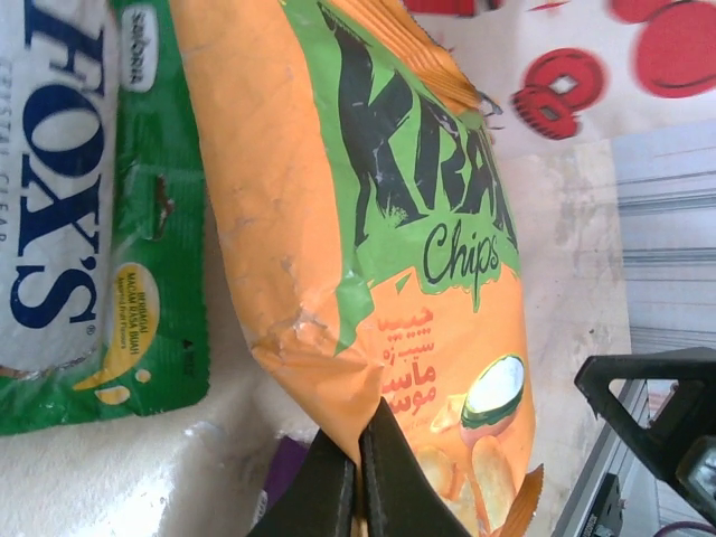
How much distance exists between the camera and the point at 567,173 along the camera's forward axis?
40.5 cm

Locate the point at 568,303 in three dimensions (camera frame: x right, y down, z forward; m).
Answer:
(0.201, 0.035, 0.404)

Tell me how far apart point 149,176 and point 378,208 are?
7.0 centimetres

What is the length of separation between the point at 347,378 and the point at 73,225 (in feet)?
0.256

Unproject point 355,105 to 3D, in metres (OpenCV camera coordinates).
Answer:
(0.000, -0.033, 0.089)

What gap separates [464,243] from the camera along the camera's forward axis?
0.123 m

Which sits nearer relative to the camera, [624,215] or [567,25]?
[567,25]

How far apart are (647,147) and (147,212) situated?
2.052ft

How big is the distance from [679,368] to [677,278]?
1.587 feet

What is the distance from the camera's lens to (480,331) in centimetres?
12.9

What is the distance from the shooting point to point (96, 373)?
114 mm

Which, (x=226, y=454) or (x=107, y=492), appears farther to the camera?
(x=226, y=454)

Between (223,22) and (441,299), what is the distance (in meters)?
0.079

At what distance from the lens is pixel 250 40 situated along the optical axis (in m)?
0.073

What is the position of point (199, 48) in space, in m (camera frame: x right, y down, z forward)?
(-0.026, -0.037, 0.074)

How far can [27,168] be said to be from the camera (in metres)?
0.094

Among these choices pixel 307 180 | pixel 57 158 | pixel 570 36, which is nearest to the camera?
pixel 307 180

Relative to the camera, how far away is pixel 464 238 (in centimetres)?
12.3

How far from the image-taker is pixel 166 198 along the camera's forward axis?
0.126 meters

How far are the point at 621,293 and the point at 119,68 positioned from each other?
59.0 centimetres

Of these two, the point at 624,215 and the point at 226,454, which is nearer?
the point at 226,454

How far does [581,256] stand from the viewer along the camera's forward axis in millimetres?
432

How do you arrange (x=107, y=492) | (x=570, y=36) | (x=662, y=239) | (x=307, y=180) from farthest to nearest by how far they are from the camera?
1. (x=662, y=239)
2. (x=570, y=36)
3. (x=107, y=492)
4. (x=307, y=180)
